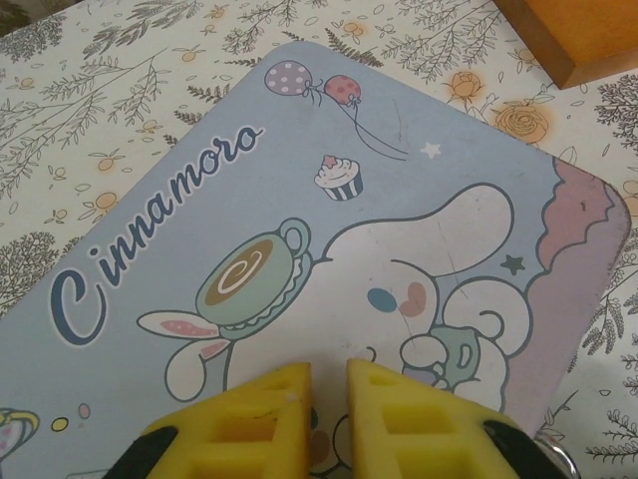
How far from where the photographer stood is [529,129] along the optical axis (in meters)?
0.21

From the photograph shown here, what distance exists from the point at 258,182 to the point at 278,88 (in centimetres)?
3.8

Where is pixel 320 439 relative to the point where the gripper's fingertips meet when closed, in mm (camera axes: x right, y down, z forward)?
(-2, 13, -3)

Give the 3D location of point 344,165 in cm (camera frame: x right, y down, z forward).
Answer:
(0.7, -2.3, 11.8)

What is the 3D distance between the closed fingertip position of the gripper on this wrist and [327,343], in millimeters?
9

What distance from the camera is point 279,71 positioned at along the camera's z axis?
135mm

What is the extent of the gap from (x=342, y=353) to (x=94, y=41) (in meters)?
0.28

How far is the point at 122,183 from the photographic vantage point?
214 millimetres

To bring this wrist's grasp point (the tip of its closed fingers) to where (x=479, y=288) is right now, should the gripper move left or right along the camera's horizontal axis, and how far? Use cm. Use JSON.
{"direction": "right", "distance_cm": 3.9}

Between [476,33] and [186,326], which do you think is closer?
[186,326]

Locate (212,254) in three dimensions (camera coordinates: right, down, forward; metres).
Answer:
(-0.031, 0.004, 0.111)

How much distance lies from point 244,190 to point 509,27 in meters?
0.22

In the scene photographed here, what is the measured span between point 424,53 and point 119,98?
7.52 inches

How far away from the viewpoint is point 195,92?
23.7 cm

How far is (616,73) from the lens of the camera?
0.720 feet

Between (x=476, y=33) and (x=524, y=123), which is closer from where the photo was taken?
(x=524, y=123)

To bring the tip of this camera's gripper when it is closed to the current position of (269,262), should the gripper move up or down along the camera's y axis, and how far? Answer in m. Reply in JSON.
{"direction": "up", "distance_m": 0.028}

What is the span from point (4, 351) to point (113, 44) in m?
0.23

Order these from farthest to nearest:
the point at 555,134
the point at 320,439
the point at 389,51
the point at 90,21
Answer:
1. the point at 90,21
2. the point at 389,51
3. the point at 555,134
4. the point at 320,439

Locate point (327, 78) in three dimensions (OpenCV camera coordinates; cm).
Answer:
(0.2, -5.5, 13.1)

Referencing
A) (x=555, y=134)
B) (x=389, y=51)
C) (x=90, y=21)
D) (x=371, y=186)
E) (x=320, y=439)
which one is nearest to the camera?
(x=320, y=439)

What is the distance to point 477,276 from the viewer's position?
10.1cm

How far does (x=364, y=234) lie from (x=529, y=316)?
4.7 cm

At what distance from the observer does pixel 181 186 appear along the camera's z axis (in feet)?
0.40

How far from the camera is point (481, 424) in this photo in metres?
0.06

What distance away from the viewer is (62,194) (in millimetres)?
214

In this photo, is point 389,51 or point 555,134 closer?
point 555,134
